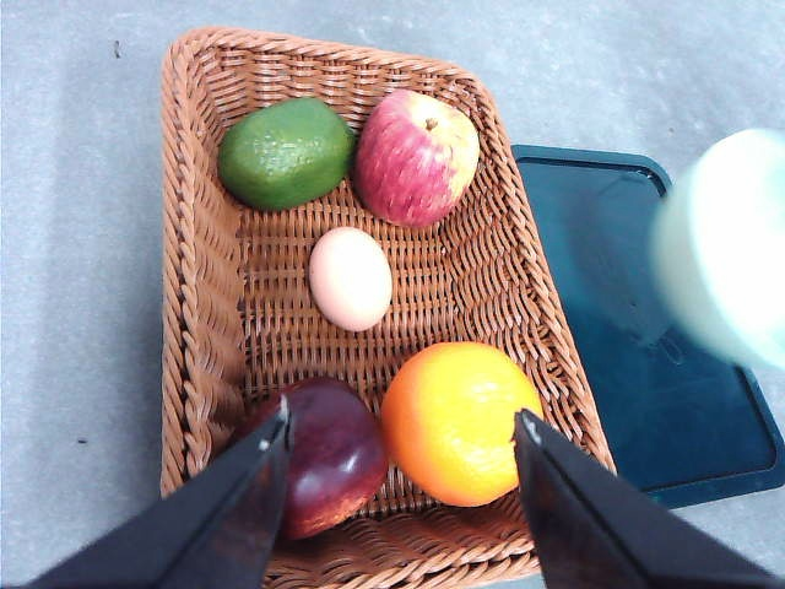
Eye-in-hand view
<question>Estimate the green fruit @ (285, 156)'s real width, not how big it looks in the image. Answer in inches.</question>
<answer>Approximately 2.1 inches</answer>
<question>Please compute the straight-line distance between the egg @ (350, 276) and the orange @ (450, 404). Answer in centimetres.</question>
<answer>Approximately 8.6 centimetres</answer>
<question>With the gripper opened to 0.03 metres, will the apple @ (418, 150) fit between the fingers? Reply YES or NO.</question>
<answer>NO</answer>
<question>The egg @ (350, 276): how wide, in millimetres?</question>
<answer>Approximately 44 millimetres</answer>
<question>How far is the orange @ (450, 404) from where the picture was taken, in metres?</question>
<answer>Approximately 0.250 metres</answer>
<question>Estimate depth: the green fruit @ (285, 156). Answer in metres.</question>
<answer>Approximately 0.294 metres</answer>
